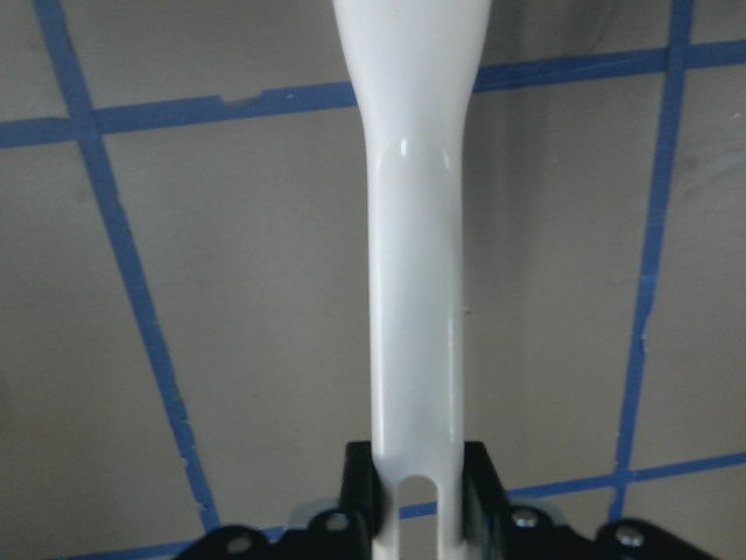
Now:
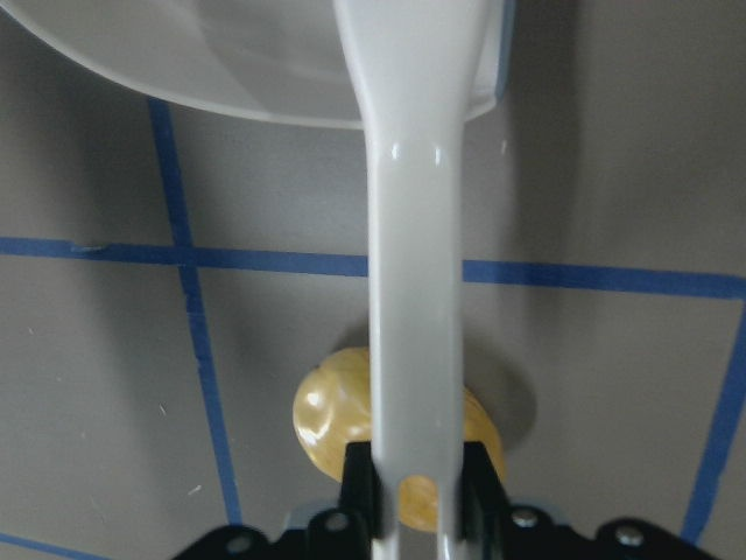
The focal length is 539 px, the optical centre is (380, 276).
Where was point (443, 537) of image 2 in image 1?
moved
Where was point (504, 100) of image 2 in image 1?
out of view
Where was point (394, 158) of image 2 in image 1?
moved
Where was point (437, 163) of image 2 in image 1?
moved
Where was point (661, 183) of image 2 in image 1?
out of view
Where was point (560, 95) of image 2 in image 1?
out of view
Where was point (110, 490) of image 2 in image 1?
out of view
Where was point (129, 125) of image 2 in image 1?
out of view
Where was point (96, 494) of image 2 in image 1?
out of view
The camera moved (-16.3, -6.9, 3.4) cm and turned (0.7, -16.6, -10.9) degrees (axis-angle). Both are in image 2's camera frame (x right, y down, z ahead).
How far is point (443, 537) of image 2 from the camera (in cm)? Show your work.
Same point in image 1: it moved, so can't triangulate
Depth by eye ~ 13.5 cm
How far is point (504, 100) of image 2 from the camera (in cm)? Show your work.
Same point in image 1: out of view, so can't triangulate
Depth by eye ~ 18.8 cm
